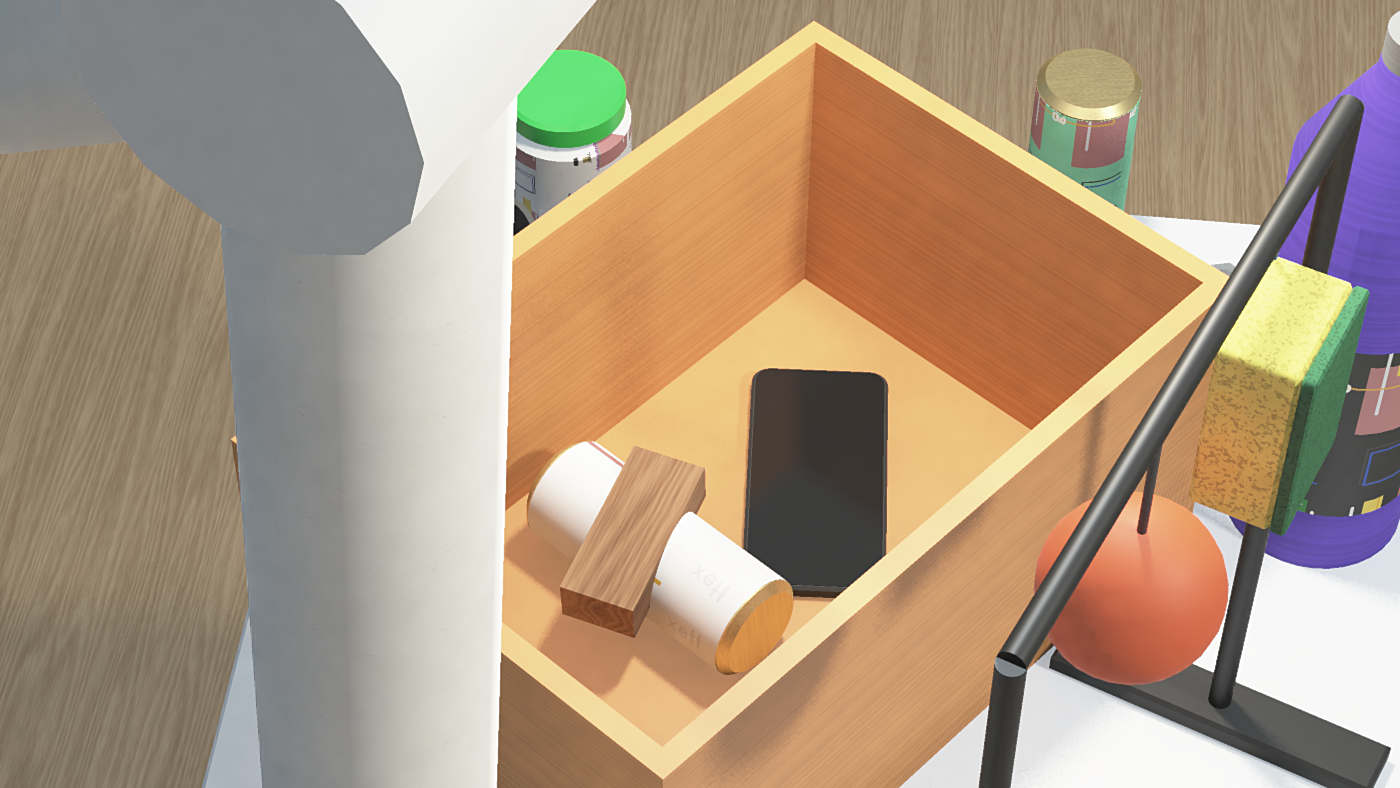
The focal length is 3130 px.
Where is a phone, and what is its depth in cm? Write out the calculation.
Pixel: (817, 476)
Endpoints: (747, 480), (886, 486)
Size in pixels = √((886 - 747)² + (486 - 480)²) = 139 px
Actual size ≈ 7.0 cm
Depth = focal length × actual size / size in pixels = 3130 × 7.0 / 139 = 157.6 cm
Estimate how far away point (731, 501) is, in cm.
155.7
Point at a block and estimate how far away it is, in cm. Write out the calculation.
Pixel: (630, 541)
Endpoints: (591, 623), (674, 458)
Size in pixels = √((674 - 591)² + (623 - 458)²) = 185 px
Actual size ≈ 9.2 cm
Depth = focal length × actual size / size in pixels = 3130 × 9.2 / 185 = 155.7 cm
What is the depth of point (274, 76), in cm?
70.7
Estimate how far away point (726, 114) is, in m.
1.509
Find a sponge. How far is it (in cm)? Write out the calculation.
Pixel: (1277, 395)
Endpoints: (1231, 516), (1320, 272)
Size in pixels = √((1320 - 1231)² + (516 - 272)²) = 260 px
Actual size ≈ 10.0 cm
Depth = focal length × actual size / size in pixels = 3130 × 10.0 / 260 = 120.4 cm
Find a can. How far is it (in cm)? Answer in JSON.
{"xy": [691, 573], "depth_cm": 146.1}
